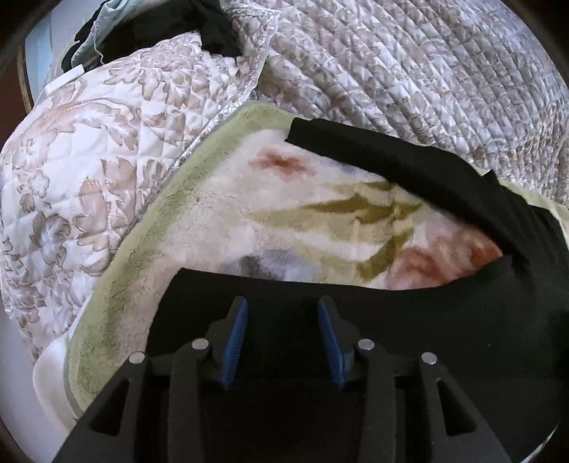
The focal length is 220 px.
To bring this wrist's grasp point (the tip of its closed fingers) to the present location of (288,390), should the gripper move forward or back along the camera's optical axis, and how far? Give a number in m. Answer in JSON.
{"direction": "back", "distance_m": 0.040}

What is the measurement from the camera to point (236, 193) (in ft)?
0.61

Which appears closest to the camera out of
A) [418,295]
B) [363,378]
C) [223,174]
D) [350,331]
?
[363,378]

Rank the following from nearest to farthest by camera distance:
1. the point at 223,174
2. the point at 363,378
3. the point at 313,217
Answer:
1. the point at 363,378
2. the point at 313,217
3. the point at 223,174

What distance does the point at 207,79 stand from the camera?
0.23 m

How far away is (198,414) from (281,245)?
12.6 cm

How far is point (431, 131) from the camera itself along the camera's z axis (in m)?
0.30

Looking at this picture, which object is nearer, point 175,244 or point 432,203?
point 175,244

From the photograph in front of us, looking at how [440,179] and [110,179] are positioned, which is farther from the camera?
[440,179]

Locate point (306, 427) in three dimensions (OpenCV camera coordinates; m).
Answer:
(0.012, 0.085, 0.075)

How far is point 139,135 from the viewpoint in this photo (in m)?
0.16

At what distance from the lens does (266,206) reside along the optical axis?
0.18 metres

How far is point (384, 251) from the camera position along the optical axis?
0.557 ft

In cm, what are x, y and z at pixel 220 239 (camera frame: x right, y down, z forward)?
(-4.5, -0.4, 15.9)

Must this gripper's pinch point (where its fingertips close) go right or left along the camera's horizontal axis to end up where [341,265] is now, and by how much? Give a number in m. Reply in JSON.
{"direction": "right", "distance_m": 0.044}

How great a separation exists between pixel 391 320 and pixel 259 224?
0.12 m

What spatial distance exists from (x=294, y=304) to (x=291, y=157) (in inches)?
6.96

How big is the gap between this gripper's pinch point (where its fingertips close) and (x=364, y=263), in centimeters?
7.4

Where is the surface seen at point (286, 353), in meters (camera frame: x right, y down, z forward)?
(0.003, 0.057, 0.104)

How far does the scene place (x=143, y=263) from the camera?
0.457ft

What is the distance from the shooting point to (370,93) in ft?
0.96

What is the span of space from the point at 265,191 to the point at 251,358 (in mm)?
141

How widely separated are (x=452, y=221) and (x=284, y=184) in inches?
7.35

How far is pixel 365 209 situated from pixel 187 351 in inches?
7.23

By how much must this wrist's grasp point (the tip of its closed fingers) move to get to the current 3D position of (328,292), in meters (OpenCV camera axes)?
(0.030, -0.005, 0.003)

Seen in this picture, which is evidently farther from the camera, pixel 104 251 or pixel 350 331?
pixel 104 251

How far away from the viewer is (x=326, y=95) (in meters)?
0.32
